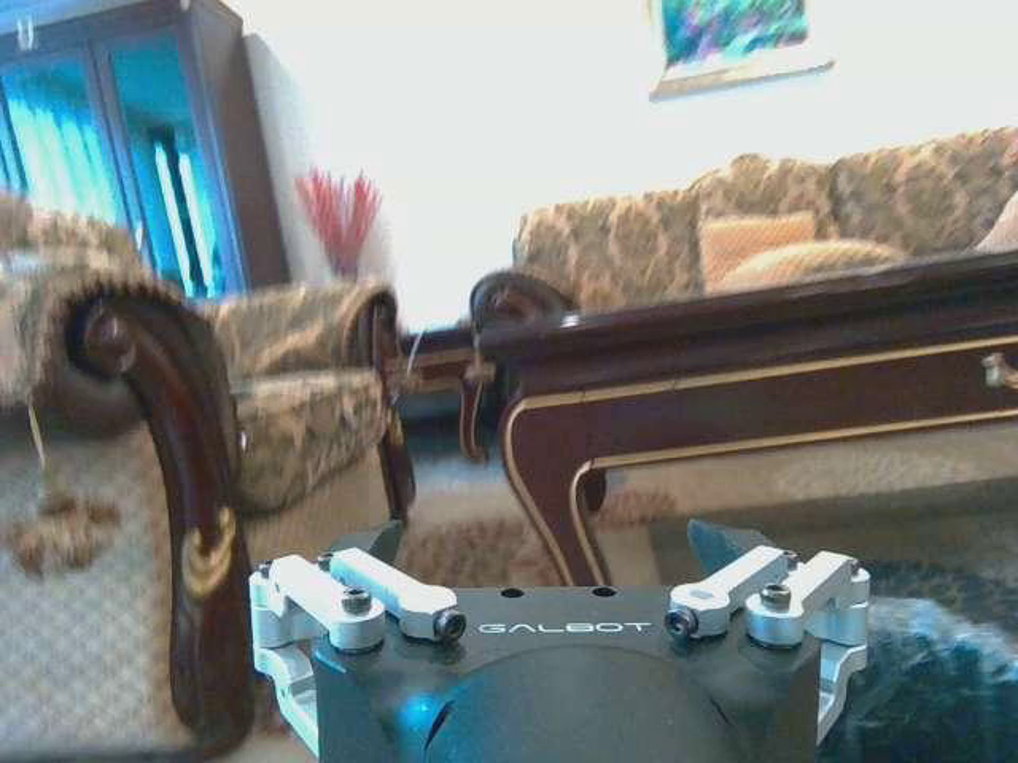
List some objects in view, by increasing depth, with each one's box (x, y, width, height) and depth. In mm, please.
dark wood side table: [479, 253, 539, 332]; 775 mm
patterned armchair: [0, 199, 414, 561]; 804 mm
orange cushion: [717, 238, 190, 53]; 1983 mm
dark wood side table: [390, 326, 105, 137]; 2212 mm
patterned sofa: [471, 129, 547, 198]; 2390 mm
orange cushion: [700, 211, 116, 80]; 2458 mm
dark wood cabinet: [0, 0, 288, 297]; 2736 mm
framed picture: [649, 0, 184, 100]; 2743 mm
red decorative plant: [296, 170, 86, 107]; 2920 mm

